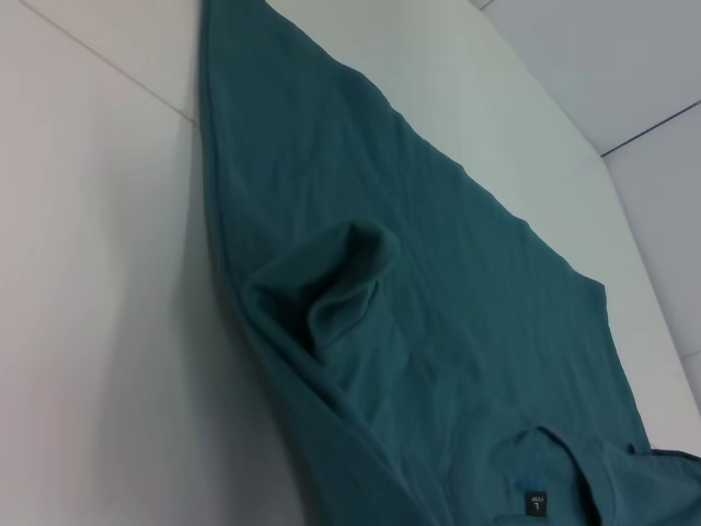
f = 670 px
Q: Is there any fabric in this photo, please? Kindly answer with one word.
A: Yes
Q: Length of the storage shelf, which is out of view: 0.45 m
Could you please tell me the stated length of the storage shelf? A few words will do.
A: 0.45 m
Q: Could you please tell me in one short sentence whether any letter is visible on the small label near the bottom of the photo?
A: Yes, the letter L is visible on the label.
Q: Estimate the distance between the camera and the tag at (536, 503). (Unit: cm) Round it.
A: about 39 cm
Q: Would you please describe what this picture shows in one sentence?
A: A teal garment with a small black size tag lies on a pale, smooth surface, with part of its fabric folded up.
